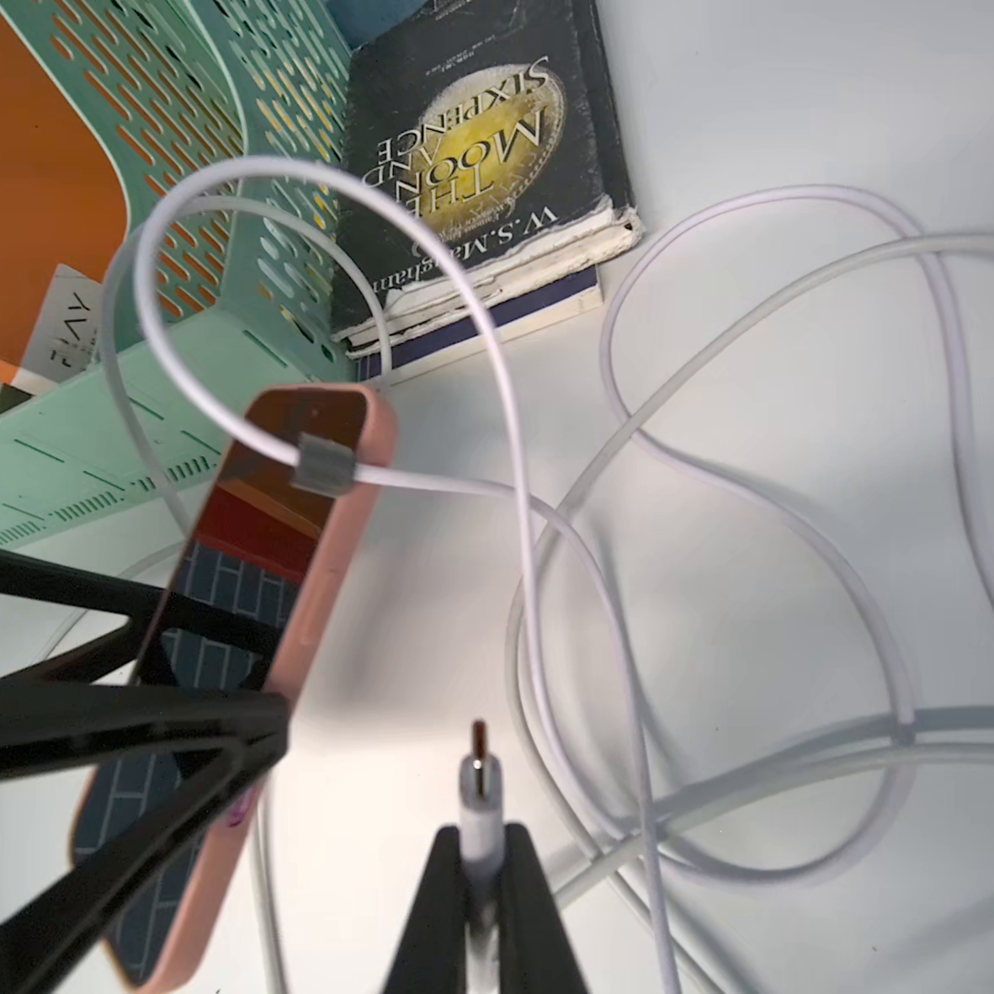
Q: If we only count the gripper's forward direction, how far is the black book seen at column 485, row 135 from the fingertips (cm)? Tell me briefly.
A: 27.7 cm more.
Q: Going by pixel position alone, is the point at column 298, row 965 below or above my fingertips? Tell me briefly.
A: In the camera image, the point at column 298, row 965 is below the fingertips.
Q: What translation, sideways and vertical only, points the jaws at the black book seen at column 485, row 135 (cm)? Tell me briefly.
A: 0.6 cm to the right and 12.4 cm up should do it.
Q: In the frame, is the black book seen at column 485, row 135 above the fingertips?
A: Yes.
